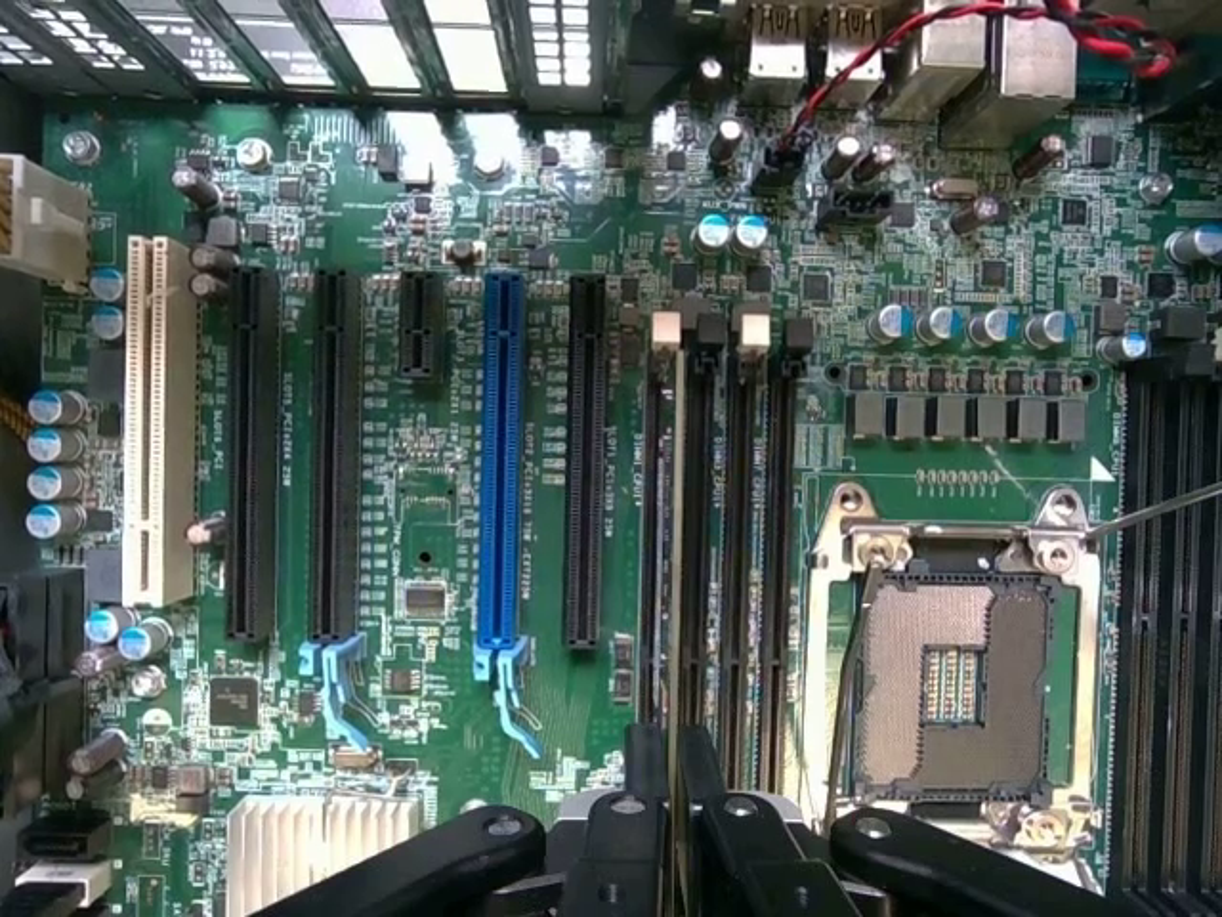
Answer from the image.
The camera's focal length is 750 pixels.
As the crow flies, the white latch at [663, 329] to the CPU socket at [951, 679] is 12 cm.
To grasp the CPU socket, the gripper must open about 5 cm.
